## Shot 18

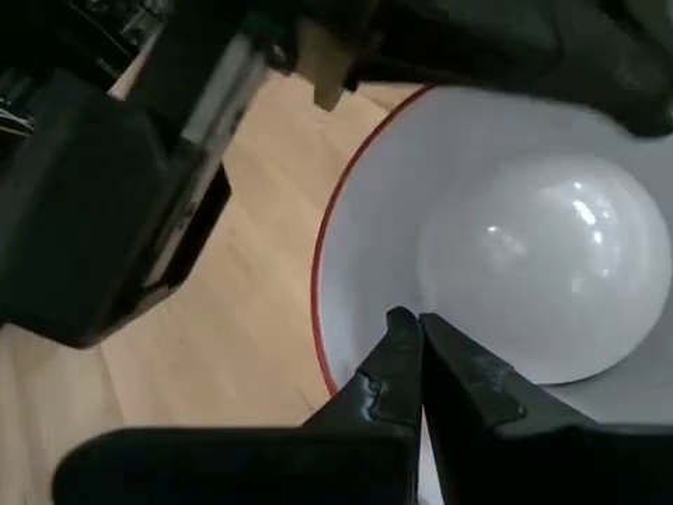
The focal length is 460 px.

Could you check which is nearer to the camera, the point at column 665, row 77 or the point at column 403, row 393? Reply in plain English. Going with the point at column 403, row 393.
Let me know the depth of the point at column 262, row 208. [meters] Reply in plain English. About 0.367 m.
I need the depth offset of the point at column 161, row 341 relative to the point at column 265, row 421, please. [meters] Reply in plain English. That's about 0.085 m.
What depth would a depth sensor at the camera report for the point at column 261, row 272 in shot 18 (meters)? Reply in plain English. Its depth is about 0.339 m.
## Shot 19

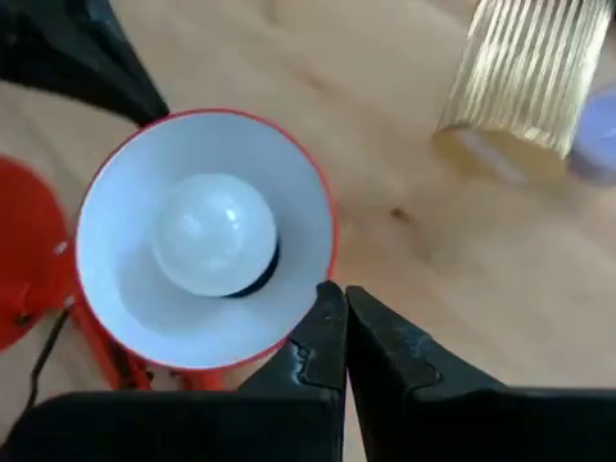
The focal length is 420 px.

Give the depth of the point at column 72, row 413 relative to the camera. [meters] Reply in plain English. The camera is 0.034 m from the point at column 72, row 413.
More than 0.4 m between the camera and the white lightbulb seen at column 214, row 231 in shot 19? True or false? False.
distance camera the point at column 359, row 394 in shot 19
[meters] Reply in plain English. About 0.087 m.
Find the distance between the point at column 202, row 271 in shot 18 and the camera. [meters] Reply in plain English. About 0.377 m from the camera.
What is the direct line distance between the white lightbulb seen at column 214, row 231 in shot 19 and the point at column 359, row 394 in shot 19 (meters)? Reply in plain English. Best guess: 0.115 m.
